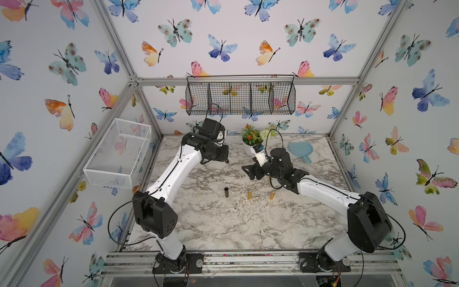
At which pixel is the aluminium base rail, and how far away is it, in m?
(117, 263), 0.763 m
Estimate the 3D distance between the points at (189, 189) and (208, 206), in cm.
14.8
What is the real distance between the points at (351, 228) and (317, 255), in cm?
37.4
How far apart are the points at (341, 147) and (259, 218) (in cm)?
72.5
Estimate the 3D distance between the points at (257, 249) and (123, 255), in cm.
58.5
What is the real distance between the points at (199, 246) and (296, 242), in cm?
43.7
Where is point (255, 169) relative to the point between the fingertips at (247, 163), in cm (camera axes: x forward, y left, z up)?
-10.3, -3.0, -1.9
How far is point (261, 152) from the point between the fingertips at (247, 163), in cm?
13.1
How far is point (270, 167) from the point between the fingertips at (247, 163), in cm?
14.7
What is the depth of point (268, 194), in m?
0.957
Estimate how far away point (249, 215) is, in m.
0.889
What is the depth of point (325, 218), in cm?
87.8
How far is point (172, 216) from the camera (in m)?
0.481
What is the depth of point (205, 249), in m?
0.797
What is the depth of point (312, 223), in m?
0.867
